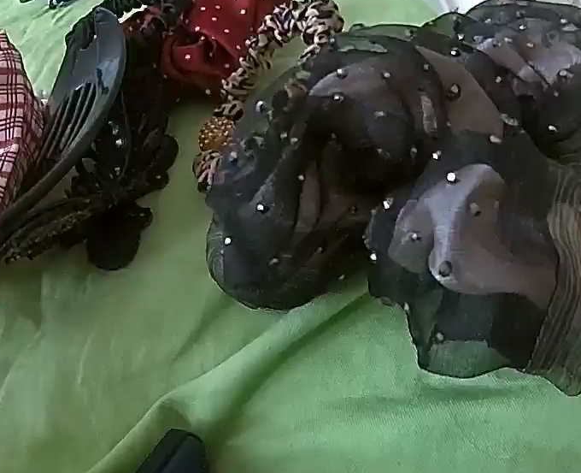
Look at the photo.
What's the distance from my viewpoint to pixel (390, 272)? Answer: about 0.083 metres
what is distance of pixel (376, 212) to the camera Answer: about 0.088 metres
Need depth of pixel (24, 167) from the camera. Answer: about 0.129 metres
How far from the camera would you say pixel (189, 3) is? Answer: about 0.180 metres
Which one is closer to the lens, pixel (257, 287) or pixel (184, 35), in this image? Answer: pixel (257, 287)
I'd like to know the distance between pixel (257, 287) and pixel (189, 3). Answer: about 0.127 metres
Work out how far pixel (447, 97) is from the camera's viewpoint. Answer: about 0.085 metres
